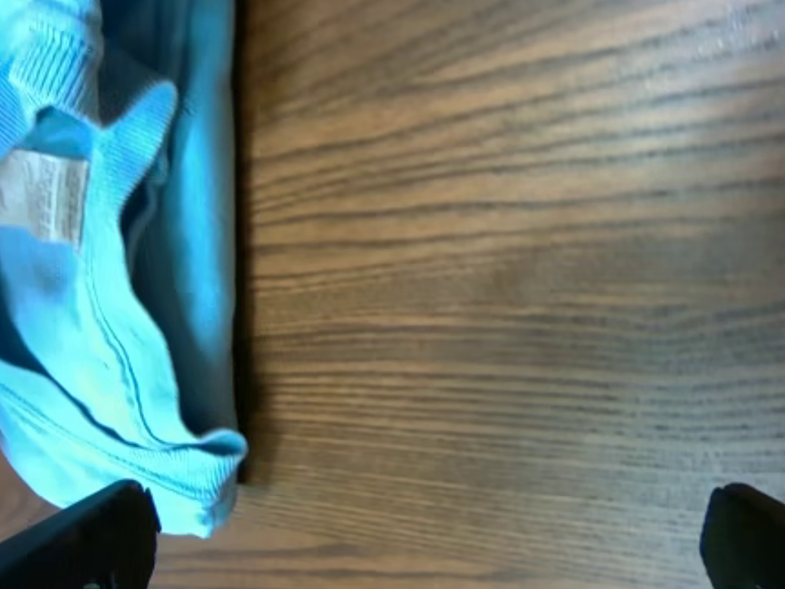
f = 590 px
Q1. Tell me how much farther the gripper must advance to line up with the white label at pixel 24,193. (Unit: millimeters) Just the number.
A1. 109

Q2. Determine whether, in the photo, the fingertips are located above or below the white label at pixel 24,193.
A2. below

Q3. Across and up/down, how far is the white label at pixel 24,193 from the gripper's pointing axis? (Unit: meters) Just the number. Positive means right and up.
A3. [-0.129, 0.024]

